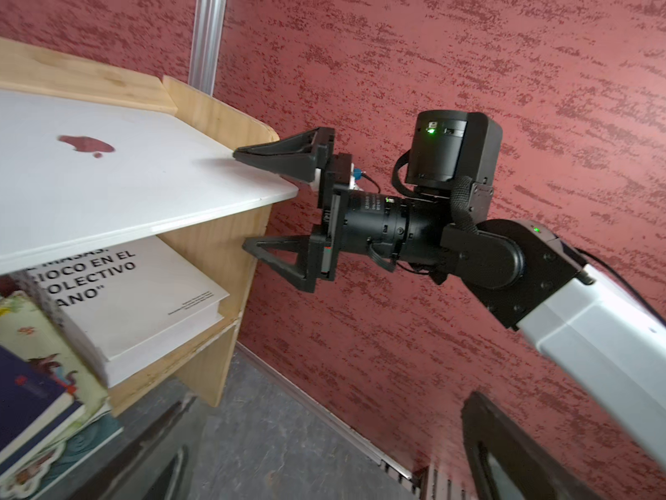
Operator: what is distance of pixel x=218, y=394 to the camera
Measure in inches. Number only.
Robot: 20.0
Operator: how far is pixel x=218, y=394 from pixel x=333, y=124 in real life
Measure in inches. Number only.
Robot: 19.6
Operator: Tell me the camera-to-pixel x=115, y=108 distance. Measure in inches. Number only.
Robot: 12.0
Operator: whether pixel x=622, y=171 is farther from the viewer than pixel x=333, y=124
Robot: no
